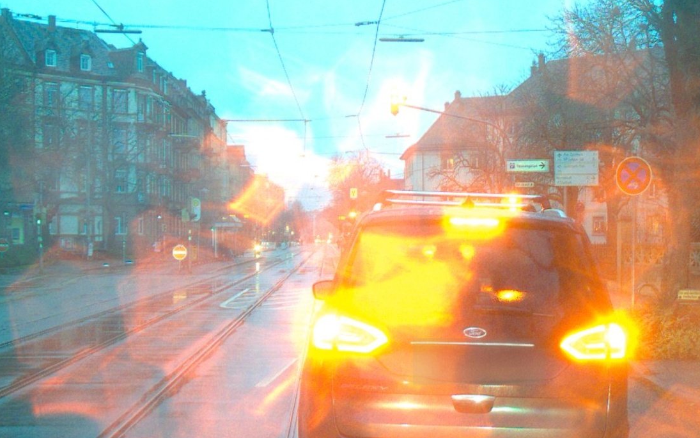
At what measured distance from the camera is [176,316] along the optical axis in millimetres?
46999

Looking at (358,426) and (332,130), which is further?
(332,130)

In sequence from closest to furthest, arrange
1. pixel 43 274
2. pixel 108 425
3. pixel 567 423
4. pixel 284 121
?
1. pixel 567 423
2. pixel 108 425
3. pixel 284 121
4. pixel 43 274

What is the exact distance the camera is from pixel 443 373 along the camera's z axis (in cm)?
510

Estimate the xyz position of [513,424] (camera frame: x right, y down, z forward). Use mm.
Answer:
(805, 965, 5017)

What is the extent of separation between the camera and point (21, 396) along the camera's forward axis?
34.4ft

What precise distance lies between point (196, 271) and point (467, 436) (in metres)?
43.0

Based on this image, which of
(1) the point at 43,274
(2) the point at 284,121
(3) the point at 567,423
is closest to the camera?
(3) the point at 567,423

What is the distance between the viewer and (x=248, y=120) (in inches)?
1877

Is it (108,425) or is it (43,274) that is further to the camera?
(43,274)

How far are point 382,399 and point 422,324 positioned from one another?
0.41 metres

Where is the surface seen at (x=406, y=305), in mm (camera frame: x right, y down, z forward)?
(296, 423, 5317)

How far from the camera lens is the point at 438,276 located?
5195 millimetres

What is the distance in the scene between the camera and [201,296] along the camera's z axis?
4741 cm

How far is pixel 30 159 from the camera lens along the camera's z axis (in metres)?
62.7

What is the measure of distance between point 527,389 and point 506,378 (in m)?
0.12

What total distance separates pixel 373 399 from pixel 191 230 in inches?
1714

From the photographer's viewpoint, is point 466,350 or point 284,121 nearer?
point 466,350

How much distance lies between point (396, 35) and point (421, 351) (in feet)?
113

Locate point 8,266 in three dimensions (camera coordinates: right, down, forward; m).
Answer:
(-16.76, 2.26, 52.23)

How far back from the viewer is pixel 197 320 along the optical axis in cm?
4722

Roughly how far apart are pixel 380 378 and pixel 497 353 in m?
0.60

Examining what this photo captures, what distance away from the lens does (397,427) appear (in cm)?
511
